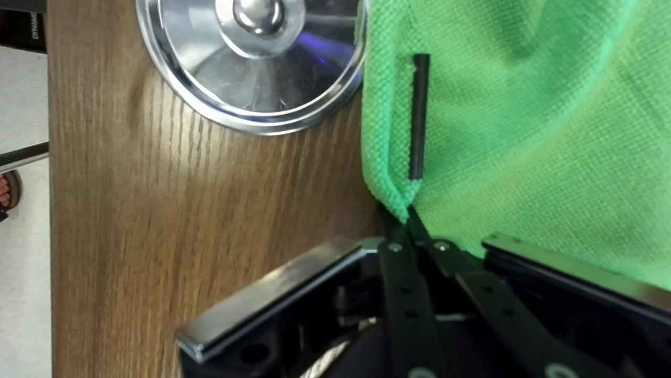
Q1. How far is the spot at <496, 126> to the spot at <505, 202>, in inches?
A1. Roughly 1.4in

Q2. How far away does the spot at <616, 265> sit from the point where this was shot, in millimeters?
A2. Roughly 183mm

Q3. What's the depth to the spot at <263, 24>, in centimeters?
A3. Roughly 16.2cm

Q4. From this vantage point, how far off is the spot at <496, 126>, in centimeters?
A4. Roughly 16.8cm

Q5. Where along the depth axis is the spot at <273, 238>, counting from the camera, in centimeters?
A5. Roughly 19.9cm

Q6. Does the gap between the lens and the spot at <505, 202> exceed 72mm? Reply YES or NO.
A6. YES

